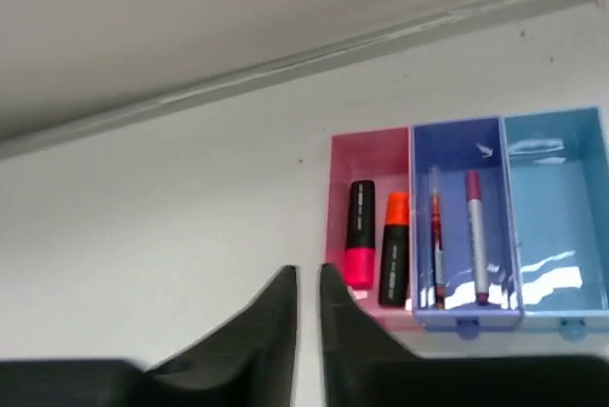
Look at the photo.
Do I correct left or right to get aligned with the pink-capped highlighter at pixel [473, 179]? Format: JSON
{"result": "right"}
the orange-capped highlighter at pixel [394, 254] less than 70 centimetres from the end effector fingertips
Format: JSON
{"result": true}
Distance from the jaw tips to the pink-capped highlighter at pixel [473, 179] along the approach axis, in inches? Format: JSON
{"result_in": 8.8}
